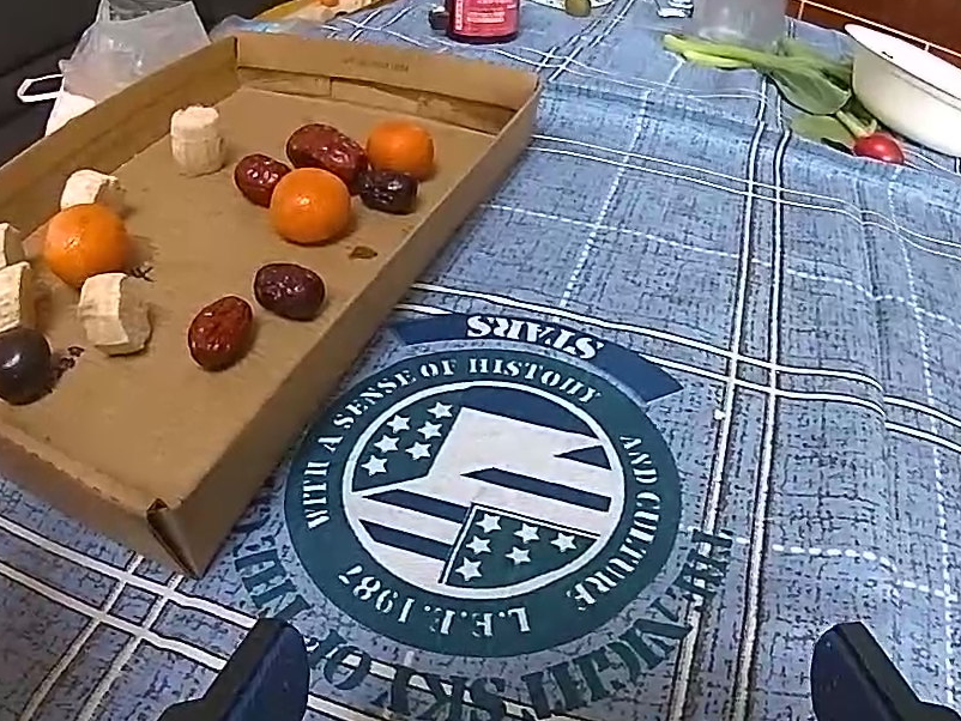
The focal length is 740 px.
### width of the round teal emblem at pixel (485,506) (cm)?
~11.9 cm.

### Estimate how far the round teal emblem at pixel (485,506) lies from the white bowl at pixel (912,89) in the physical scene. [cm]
~41.6 cm.

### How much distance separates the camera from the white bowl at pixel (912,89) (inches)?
~16.5 in.

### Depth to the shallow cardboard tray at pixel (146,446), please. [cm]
~20.8 cm.

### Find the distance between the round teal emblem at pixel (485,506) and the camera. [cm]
~21.4 cm.

